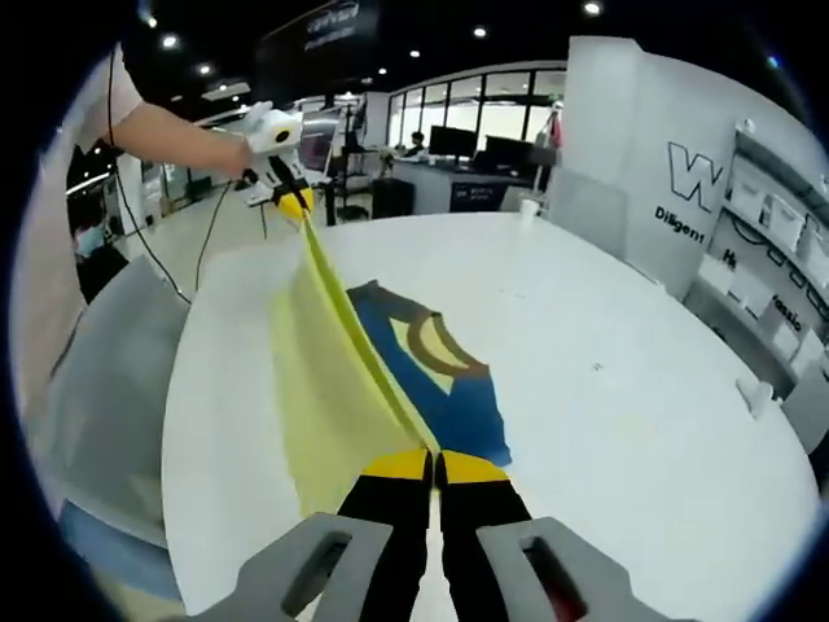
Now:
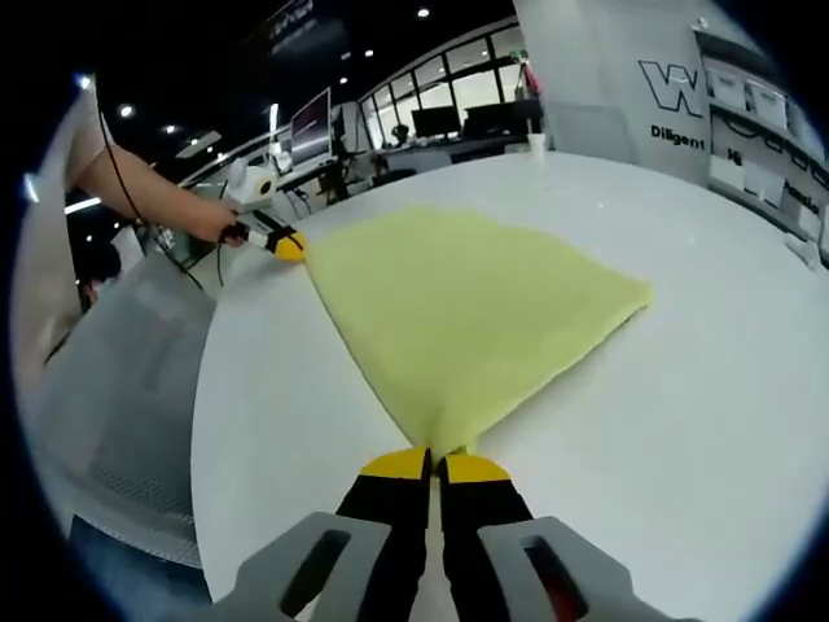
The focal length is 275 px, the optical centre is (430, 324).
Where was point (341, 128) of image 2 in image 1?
[360, 120]
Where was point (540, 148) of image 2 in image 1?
[530, 219]
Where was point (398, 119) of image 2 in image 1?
[419, 125]
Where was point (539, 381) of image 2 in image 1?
hidden
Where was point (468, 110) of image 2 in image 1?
[487, 138]
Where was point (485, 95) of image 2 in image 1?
[509, 128]
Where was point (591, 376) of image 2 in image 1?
hidden
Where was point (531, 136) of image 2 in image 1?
[526, 201]
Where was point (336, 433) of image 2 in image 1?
[257, 493]
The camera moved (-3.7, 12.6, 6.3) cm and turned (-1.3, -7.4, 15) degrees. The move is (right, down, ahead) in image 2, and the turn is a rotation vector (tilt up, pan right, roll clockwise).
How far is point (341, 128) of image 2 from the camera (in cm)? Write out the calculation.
In image 1: (360, 120)
Lens distortion: too large to triangulate
Depth ~ 239.6 cm
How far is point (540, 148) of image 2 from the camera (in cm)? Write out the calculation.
In image 1: (530, 219)
Lens distortion: too large to triangulate
Depth ~ 77.2 cm
